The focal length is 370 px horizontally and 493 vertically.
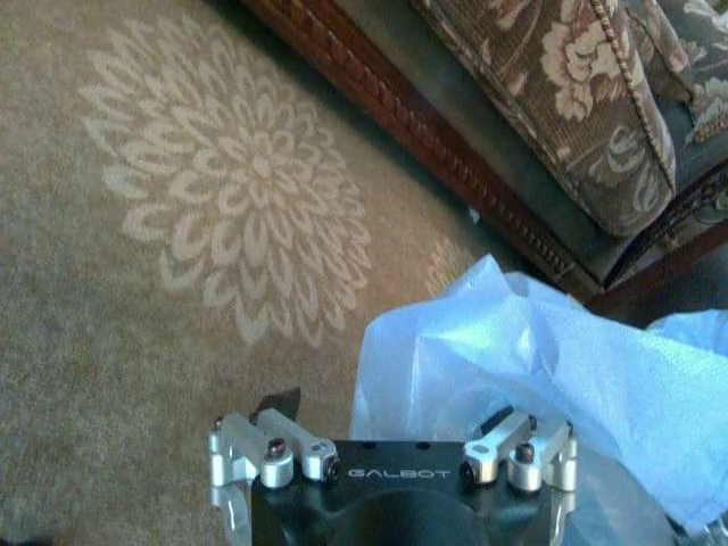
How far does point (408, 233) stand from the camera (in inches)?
32.10

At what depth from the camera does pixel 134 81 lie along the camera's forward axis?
0.47m

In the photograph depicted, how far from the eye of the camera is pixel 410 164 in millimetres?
946

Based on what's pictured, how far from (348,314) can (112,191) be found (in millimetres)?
328

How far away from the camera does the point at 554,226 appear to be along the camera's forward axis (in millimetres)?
1030

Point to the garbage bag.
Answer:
[535,365]

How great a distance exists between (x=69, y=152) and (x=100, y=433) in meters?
0.22

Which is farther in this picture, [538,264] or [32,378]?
[538,264]

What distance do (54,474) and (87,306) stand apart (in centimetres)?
11.1

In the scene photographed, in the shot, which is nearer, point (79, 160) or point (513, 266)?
point (79, 160)

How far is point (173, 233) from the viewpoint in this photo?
42.6 centimetres

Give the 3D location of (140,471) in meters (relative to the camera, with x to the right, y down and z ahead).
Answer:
(-0.198, 0.126, 0.319)

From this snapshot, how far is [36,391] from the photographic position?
0.29 meters

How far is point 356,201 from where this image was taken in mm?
721

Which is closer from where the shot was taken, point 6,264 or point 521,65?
point 6,264

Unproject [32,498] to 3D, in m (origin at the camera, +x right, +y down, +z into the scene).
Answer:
(-0.246, 0.121, 0.269)

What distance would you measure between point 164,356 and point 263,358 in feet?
0.36

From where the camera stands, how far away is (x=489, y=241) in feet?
3.74
